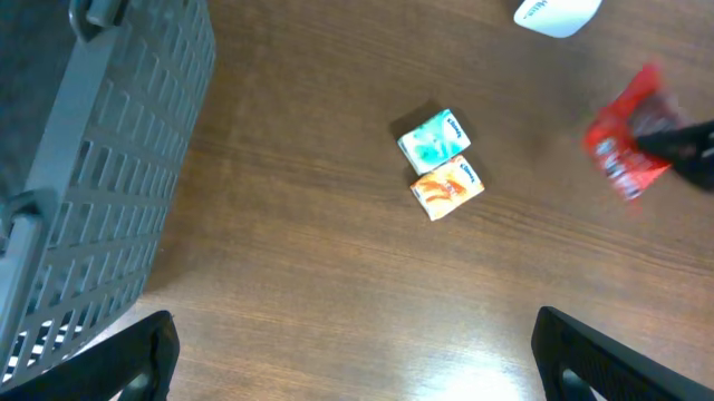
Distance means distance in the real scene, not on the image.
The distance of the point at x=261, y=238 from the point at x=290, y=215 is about 4.5 centimeters.
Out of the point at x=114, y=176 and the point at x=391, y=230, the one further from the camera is the point at x=391, y=230.
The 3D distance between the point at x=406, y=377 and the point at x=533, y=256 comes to 23.1 centimeters.
